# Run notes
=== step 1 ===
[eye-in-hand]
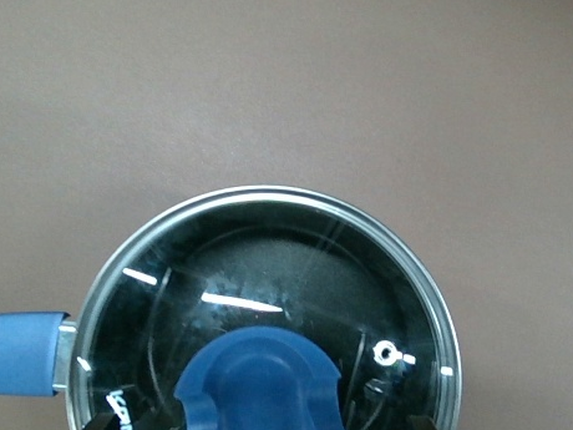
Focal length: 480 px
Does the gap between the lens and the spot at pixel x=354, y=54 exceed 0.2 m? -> yes
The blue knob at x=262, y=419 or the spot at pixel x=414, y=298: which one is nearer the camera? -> blue knob at x=262, y=419
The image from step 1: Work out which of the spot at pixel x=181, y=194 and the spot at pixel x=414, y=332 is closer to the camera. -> spot at pixel x=414, y=332
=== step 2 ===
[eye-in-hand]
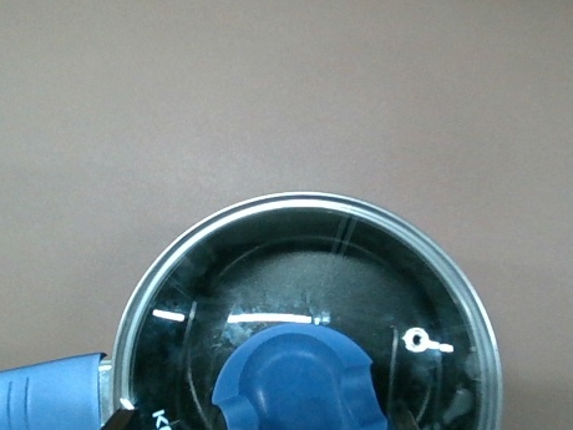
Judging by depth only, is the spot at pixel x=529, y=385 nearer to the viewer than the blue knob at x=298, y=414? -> no
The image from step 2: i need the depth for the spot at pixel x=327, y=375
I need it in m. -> 0.163
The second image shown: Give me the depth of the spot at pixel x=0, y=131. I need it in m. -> 0.321
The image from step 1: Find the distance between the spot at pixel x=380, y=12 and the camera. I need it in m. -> 0.304
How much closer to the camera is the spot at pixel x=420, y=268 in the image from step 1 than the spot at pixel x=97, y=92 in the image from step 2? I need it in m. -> 0.104
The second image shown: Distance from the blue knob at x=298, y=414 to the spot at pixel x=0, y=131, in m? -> 0.277
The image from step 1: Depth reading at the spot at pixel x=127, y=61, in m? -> 0.300
